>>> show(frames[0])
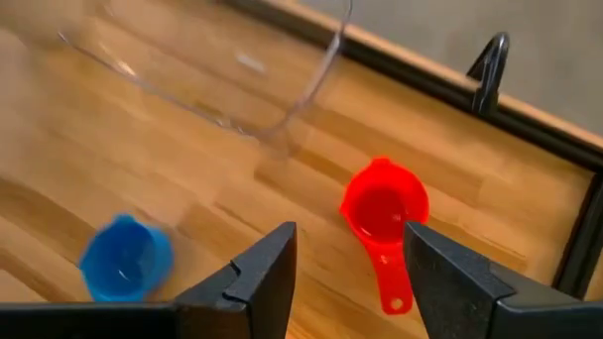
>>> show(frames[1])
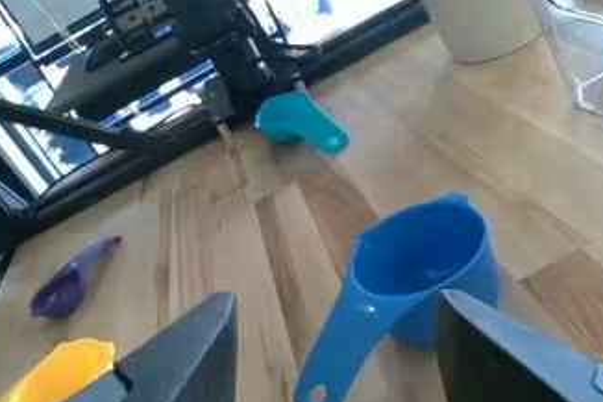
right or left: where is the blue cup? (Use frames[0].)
left
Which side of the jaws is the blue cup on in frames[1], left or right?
right
